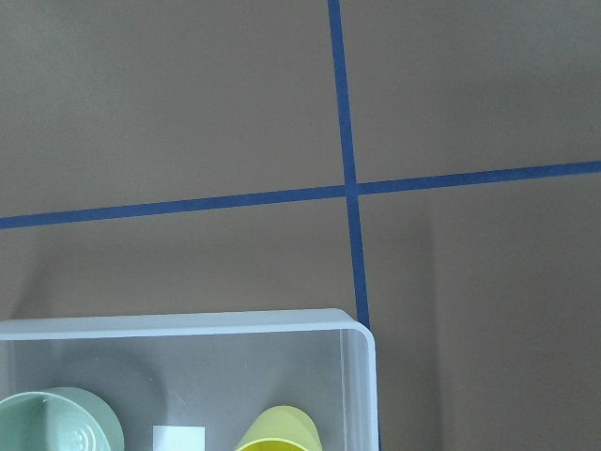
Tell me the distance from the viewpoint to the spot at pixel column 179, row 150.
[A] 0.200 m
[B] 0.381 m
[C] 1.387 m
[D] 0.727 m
[B]
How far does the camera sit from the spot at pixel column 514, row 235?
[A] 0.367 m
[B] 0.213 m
[A]
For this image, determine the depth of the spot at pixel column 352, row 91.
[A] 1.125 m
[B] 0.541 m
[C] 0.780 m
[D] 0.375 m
[D]
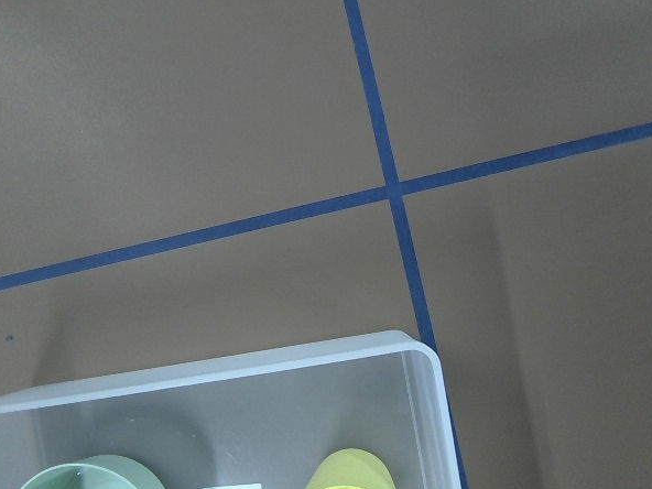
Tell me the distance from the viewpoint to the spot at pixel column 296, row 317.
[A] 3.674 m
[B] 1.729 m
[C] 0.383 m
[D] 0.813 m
[C]
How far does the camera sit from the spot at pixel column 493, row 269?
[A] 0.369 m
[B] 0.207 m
[A]
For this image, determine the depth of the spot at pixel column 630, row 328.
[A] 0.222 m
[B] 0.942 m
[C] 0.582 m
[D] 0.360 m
[D]
